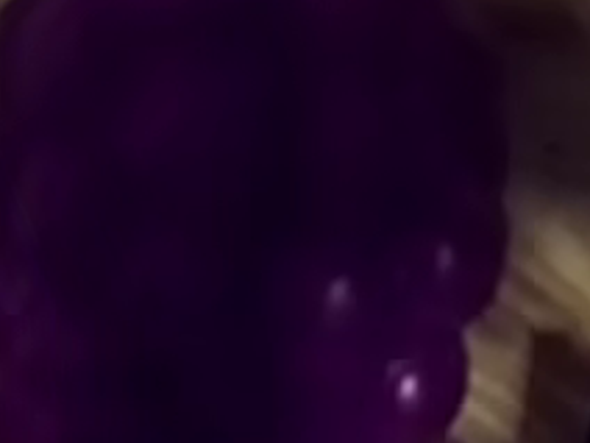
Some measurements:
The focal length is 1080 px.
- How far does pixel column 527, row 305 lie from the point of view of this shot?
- 17.8 cm.
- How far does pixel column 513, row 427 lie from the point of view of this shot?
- 18.6 cm.
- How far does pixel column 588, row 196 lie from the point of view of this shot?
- 17.1 cm.
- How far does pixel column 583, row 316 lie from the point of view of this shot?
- 17.8 cm.
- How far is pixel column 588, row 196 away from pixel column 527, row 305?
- 2.1 cm.
